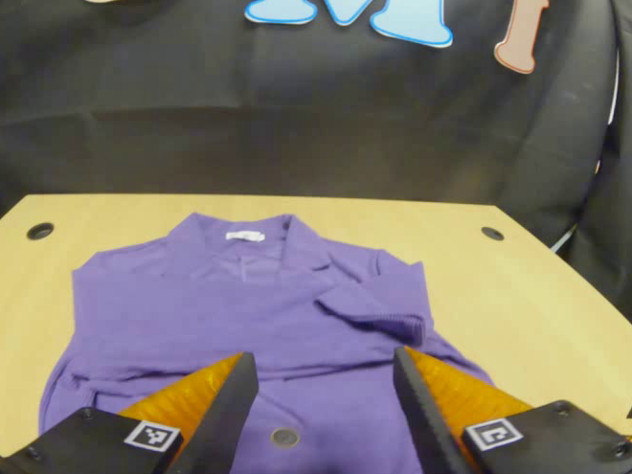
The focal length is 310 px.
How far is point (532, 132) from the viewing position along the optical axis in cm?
49.3

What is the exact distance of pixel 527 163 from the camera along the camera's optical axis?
1.817ft

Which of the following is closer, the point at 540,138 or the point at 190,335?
the point at 190,335

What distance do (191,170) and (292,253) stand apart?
30.0cm

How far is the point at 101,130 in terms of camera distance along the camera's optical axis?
0.457 m

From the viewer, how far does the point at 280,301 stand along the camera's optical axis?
0.325 meters

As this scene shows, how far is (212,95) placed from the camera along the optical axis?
46.1cm

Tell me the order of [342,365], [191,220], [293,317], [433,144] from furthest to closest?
1. [433,144]
2. [191,220]
3. [293,317]
4. [342,365]

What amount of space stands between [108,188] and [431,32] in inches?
28.40

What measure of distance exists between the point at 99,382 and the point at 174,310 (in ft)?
0.400

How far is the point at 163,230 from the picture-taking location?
0.440 m

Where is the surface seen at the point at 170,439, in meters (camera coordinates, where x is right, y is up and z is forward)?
(-0.044, -0.069, 0.065)

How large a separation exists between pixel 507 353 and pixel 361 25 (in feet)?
1.987

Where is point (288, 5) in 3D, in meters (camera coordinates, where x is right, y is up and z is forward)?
(-0.051, 0.440, 0.373)

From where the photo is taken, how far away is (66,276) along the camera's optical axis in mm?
316

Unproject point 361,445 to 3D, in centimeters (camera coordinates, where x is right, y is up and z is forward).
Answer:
(3.4, -18.9, 18.8)

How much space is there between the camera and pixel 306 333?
0.936 feet

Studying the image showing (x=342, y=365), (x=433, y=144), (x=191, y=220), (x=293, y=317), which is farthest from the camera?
(x=433, y=144)

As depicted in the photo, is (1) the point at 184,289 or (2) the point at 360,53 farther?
(2) the point at 360,53

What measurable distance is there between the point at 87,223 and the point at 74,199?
145 mm

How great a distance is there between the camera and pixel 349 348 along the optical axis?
0.264 metres

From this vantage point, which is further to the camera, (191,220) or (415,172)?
(415,172)

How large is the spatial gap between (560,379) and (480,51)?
0.633 metres
